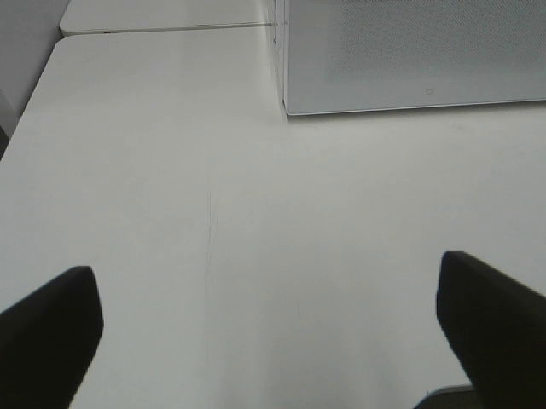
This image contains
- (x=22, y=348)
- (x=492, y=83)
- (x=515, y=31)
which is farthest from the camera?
(x=492, y=83)

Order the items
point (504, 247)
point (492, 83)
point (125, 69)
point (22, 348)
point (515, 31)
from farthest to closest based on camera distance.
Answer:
point (125, 69) → point (492, 83) → point (515, 31) → point (504, 247) → point (22, 348)

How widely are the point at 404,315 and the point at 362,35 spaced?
287mm

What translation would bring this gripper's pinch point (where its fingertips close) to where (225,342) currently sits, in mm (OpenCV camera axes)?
(-39, 103, 244)

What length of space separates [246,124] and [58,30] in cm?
40.3

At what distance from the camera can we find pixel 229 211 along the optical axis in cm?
45.5

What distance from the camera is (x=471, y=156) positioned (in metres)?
0.50

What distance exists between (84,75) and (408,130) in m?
0.46

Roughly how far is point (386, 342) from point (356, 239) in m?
0.11

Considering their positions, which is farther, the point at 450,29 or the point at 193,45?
the point at 193,45

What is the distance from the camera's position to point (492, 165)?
1.611 feet

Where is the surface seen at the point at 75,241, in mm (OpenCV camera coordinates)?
(-200, 57, 433)

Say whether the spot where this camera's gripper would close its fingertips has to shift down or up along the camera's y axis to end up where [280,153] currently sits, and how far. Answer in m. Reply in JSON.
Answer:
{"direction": "up", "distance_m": 0.071}

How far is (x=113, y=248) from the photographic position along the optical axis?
1.402 feet

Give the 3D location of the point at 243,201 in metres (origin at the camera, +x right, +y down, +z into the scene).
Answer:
(-0.031, 0.017, 0.464)

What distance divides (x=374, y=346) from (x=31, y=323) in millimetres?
324

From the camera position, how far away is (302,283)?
1.310ft

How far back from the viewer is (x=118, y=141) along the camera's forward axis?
529mm

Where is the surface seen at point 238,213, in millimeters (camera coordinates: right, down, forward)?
(-36, 30, 453)

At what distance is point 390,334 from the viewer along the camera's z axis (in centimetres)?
36.7

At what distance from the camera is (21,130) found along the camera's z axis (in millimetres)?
544

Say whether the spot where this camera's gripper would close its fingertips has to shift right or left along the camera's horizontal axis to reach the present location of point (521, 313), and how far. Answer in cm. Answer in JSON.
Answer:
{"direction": "right", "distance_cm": 5.1}

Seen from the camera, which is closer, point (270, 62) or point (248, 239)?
point (248, 239)

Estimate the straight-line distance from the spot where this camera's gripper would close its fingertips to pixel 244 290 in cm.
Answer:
28.3

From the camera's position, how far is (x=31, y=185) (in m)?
0.48

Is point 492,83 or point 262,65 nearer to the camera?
point 492,83

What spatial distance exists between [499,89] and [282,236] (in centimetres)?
33.2
